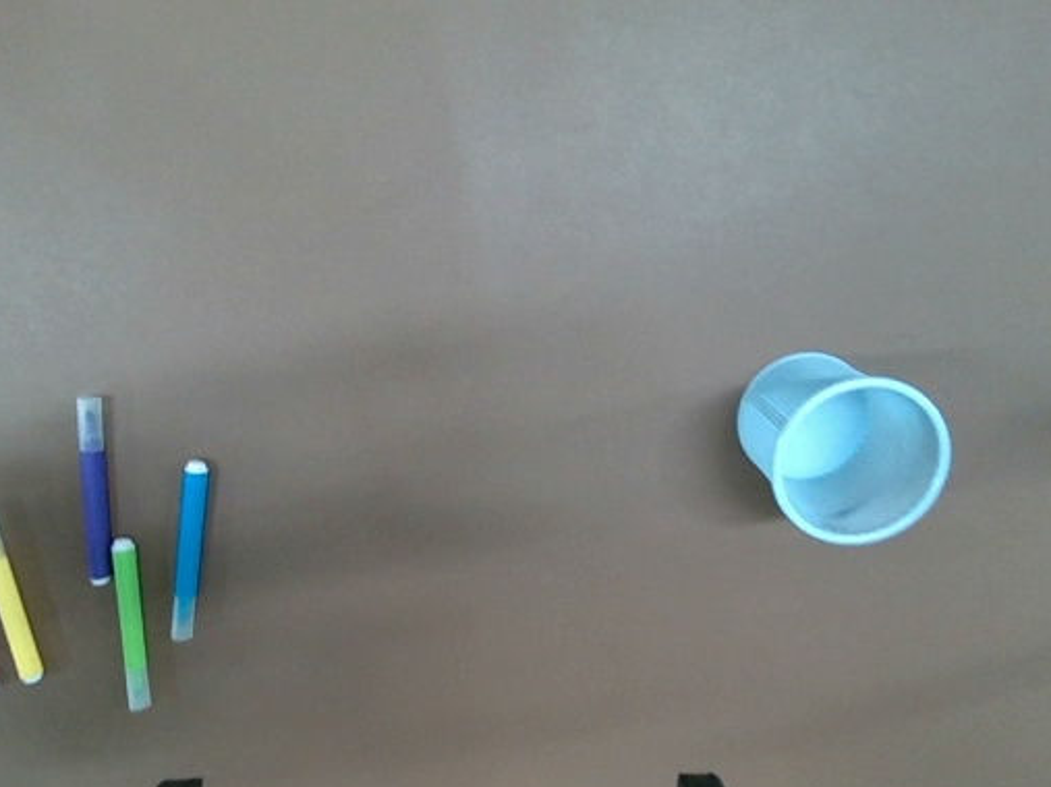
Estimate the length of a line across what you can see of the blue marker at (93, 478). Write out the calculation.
Physical size ~ 12.8 cm
Opposite edges: (88, 399), (102, 585)
Apparent size = sqrt((102 - 88)**2 + (585 - 399)**2) = 187 px
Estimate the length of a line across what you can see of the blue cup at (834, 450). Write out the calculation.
Physical size ~ 12.1 cm
Opposite edges: (738, 414), (939, 490)
Apparent size = sqrt((939 - 738)**2 + (490 - 414)**2) = 215 px
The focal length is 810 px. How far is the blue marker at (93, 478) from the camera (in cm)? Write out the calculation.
Distance = focal length * physical size / apparent size = 810 * 12.8 / 187 = 55.4 cm
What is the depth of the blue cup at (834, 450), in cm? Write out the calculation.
Distance = focal length * physical size / apparent size = 810 * 12.1 / 215 = 45.6 cm
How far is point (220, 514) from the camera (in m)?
0.544
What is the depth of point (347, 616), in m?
0.562
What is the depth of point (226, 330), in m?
0.505
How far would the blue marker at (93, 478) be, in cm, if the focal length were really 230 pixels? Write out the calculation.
Distance = focal length * physical size / apparent size = 230 * 12.8 / 187 = 15.7 cm
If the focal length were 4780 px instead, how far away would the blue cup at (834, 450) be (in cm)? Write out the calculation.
Distance = focal length * physical size / apparent size = 4780 * 12.1 / 215 = 269.0 cm
